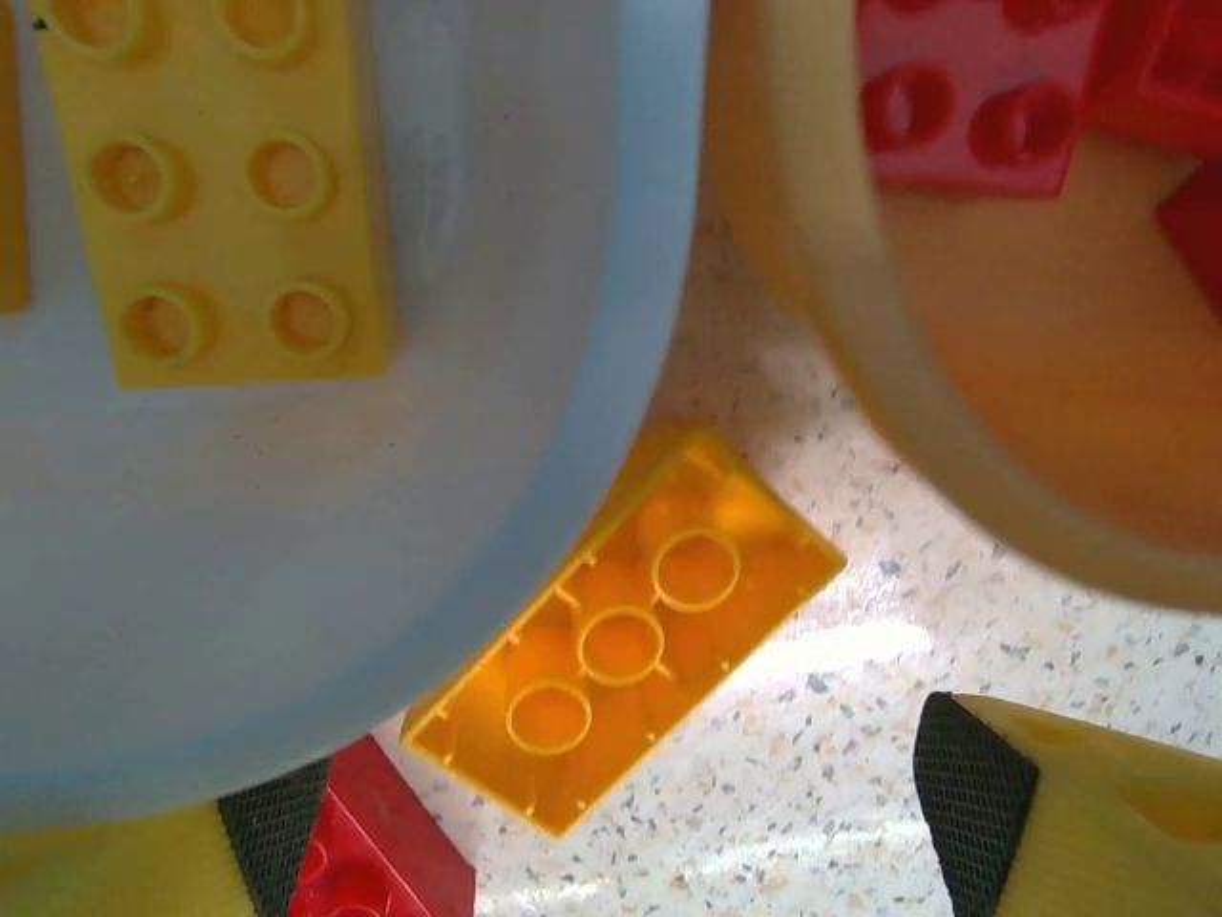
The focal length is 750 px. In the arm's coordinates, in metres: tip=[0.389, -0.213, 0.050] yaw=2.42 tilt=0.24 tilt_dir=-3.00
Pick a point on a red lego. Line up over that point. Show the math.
Red lego: at (384, 858)
Spot straight below the gripper: (603, 657)
Offset right in the image ≈ -0.035 m
Offset up in the image ≈ -0.035 m
Image right, in the arm's axes = (cos(yaw), sin(yaw)) = (cos(2.42), sin(2.42)) = (-0.751, 0.661)
Image up, in the arm's axes = (-sin(yaw), cos(yaw)) = (-0.661, -0.751)
Move = offset right * image right + offset up * image up = -0.035 * (-0.751, 0.661) + (-0.035) * (-0.661, -0.751) = (0.049, 0.003) m
New position = tip + move = (0.389, -0.213) + (0.049, 0.003) = (0.438, -0.210) m
Distance to move = sqrt(0.049^2 + 0.003^2) = 0.049 m
Lined up to begin with (within 0.02 m)? 0.049 >= 0.02, so no
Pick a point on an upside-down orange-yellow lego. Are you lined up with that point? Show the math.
Upside-down orange-yellow lego: at (631, 639)
Spot straight below the gripper: (603, 657)
Offset right in the image ≈ 0.004 m
Offset up in the image ≈ 0.003 m
Image right, in the arm's axes = (cos(yaw), sin(yaw)) = (cos(2.42), sin(2.42)) = (-0.751, 0.661)
Image up, in the arm's axes = (-sin(yaw), cos(yaw)) = (-0.661, -0.751)
Move = offset right * image right + offset up * image up = 0.004 * (-0.751, 0.661) + 0.003 * (-0.661, -0.751) = (-0.005, 0.000) m
New position = tip + move = (0.389, -0.213) + (-0.005, 0.000) = (0.384, -0.213) m
Distance to move = sqrt((-0.005)^2 + 0.000^2) = 0.005 m
Lined up (within 0.02 m)? 0.005 < 0.02, so yes
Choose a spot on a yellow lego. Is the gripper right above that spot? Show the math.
Yellow lego: at (220, 182)
Spot straight below the gripper: (603, 657)
Offset right in the image ≈ -0.044 m
Offset up in the image ≈ 0.067 m
Image right, in the arm's axes = (cos(yaw), sin(yaw)) = (cos(2.42), sin(2.42)) = (-0.751, 0.661)
Image up, in the arm's axes = (-sin(yaw), cos(yaw)) = (-0.661, -0.751)
Move = offset right * image right + offset up * image up = -0.044 * (-0.751, 0.661) + 0.067 * (-0.661, -0.751) = (-0.011, -0.079) m
New position = tip + move = (0.389, -0.213) + (-0.011, -0.079) = (0.378, -0.292) m
Distance to move = sqrt((-0.011)^2 + (-0.079)^2) = 0.080 m
Lined up (within 0.02 m)? 0.080 >= 0.02, so no
